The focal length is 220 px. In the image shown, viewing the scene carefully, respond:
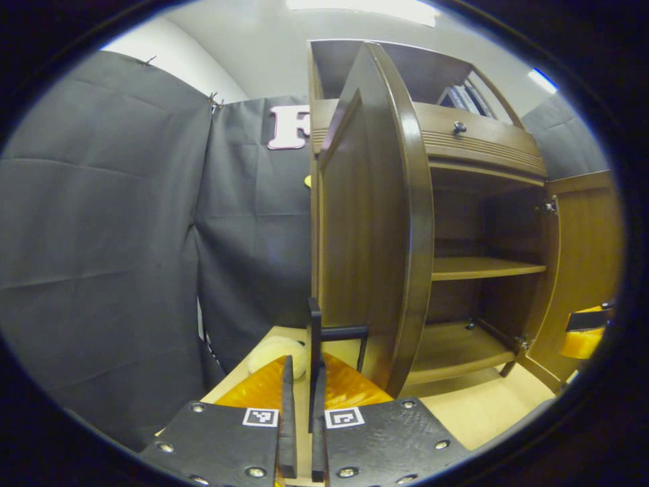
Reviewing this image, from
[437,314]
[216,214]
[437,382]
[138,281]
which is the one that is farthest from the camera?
[216,214]

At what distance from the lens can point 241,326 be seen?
952 millimetres

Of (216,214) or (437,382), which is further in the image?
(216,214)

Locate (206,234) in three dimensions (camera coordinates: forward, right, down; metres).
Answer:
(0.910, -0.553, -0.052)

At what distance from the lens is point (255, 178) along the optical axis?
0.94 m

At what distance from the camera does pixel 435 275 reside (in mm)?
341

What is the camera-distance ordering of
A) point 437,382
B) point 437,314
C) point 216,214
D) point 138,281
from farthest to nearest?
point 216,214 > point 437,314 > point 138,281 > point 437,382

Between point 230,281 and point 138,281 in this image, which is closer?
point 138,281

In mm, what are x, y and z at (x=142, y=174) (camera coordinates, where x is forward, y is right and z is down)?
(574, -690, -313)

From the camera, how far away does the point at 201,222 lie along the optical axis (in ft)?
2.98

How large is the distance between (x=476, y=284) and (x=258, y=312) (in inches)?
38.48

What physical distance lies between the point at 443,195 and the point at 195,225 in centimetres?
107.8

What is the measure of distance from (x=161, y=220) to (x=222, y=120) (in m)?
0.79

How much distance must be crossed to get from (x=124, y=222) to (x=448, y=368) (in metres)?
1.10

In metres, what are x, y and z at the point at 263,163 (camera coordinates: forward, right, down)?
(0.944, -0.284, -0.440)

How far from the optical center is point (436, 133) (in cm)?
34.0

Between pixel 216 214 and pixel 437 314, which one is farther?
pixel 216 214

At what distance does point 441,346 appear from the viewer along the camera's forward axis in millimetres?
518

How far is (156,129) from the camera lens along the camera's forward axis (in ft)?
2.00

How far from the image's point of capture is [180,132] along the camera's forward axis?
0.75 metres

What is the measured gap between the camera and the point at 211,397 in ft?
1.15

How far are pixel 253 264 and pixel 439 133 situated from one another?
88.5cm

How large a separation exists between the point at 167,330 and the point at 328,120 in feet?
3.08
